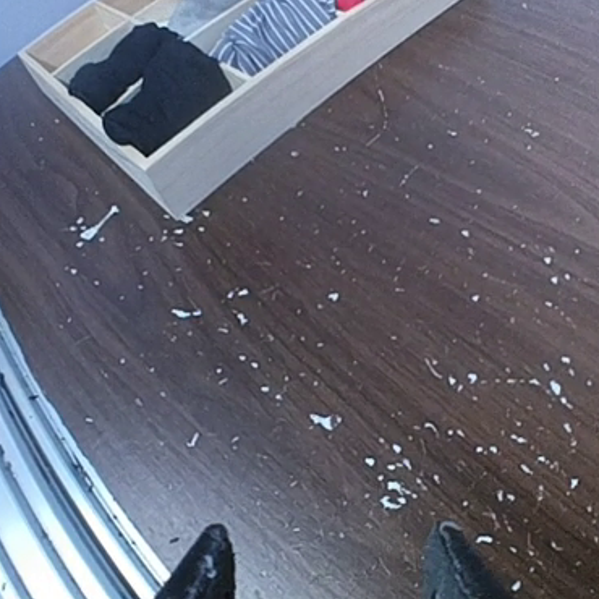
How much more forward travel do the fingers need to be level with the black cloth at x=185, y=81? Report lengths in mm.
283 millimeters.
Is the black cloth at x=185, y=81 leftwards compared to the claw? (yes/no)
Yes.
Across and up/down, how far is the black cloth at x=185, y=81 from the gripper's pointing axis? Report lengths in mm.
Left by 87 millimeters, up by 58 millimeters.
